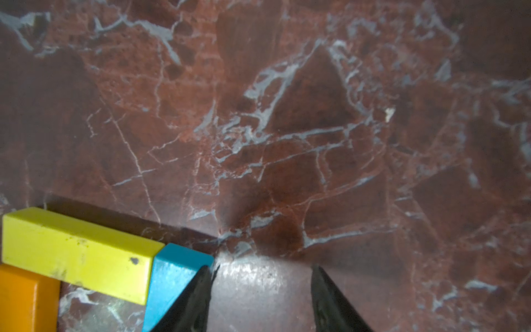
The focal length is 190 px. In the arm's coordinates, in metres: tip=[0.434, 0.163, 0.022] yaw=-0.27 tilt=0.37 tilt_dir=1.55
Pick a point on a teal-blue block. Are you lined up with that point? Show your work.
Teal-blue block: at (177, 262)
Going straight down, the gripper lands at: (262, 257)
Gap right in the picture ≈ -0.044 m
Gap up in the picture ≈ 0.002 m
Picture right, in the arm's axes = (cos(yaw), sin(yaw)) = (cos(-0.27), sin(-0.27)) = (0.964, -0.267)
Picture up, in the arm's axes = (-sin(yaw), cos(yaw)) = (0.267, 0.964)
Move = gap right × picture right + gap up × picture up = -0.044 × (0.964, -0.267) + 0.002 × (0.267, 0.964) = (-0.042, 0.014) m
Goal = tip + move = (0.434, 0.163) + (-0.042, 0.014) = (0.392, 0.177) m
Length of the move = √((-0.042)² + 0.014²) = 0.044 m
Lined up (within 0.02 m)? 0.044 ≥ 0.02, so no
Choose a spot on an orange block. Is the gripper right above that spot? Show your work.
Orange block: at (37, 303)
Going straight down, the gripper lands at: (262, 257)
Gap right in the picture ≈ -0.134 m
Gap up in the picture ≈ -0.029 m
Picture right, in the arm's axes = (cos(yaw), sin(yaw)) = (cos(-0.27), sin(-0.27)) = (0.964, -0.267)
Picture up, in the arm's axes = (-sin(yaw), cos(yaw)) = (0.267, 0.964)
Move = gap right × picture right + gap up × picture up = -0.134 × (0.964, -0.267) + (-0.029) × (0.267, 0.964) = (-0.137, 0.008) m
Goal = tip + move = (0.434, 0.163) + (-0.137, 0.008) = (0.297, 0.171) m
Length of the move = √((-0.137)² + 0.008²) = 0.137 m
Lined up (within 0.02 m)? 0.137 ≥ 0.02, so no
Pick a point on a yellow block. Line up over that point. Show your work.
Yellow block: at (93, 256)
Going straight down, the gripper lands at: (262, 257)
Gap right in the picture ≈ -0.092 m
Gap up in the picture ≈ 0.003 m
Picture right, in the arm's axes = (cos(yaw), sin(yaw)) = (cos(-0.27), sin(-0.27)) = (0.964, -0.267)
Picture up, in the arm's axes = (-sin(yaw), cos(yaw)) = (0.267, 0.964)
Move = gap right × picture right + gap up × picture up = -0.092 × (0.964, -0.267) + 0.003 × (0.267, 0.964) = (-0.088, 0.027) m
Goal = tip + move = (0.434, 0.163) + (-0.088, 0.027) = (0.346, 0.190) m
Length of the move = √((-0.088)² + 0.027²) = 0.092 m
Lined up to begin with (within 0.02 m)? 0.092 ≥ 0.02, so no
